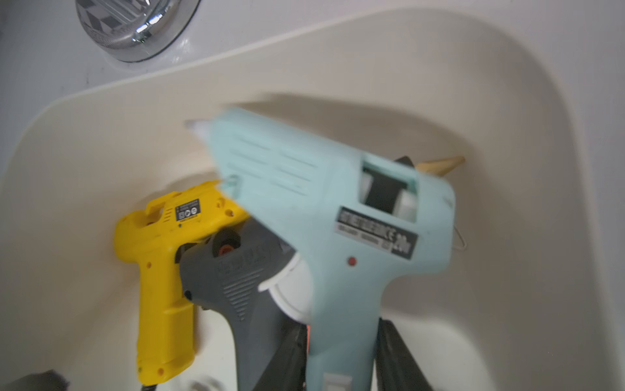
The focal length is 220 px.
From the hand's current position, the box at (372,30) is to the right.
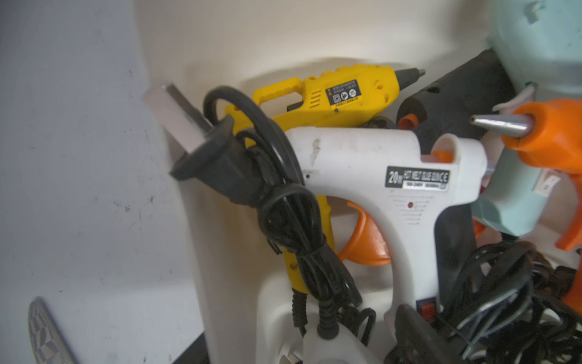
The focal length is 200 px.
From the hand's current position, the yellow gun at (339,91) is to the right.
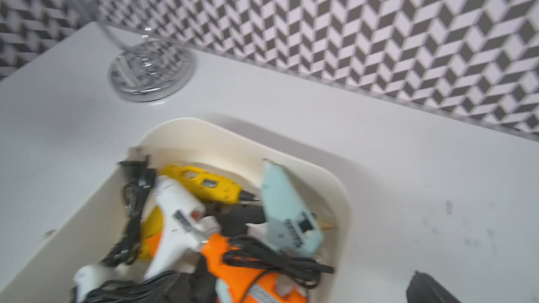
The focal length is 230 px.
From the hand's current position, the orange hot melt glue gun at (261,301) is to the left.
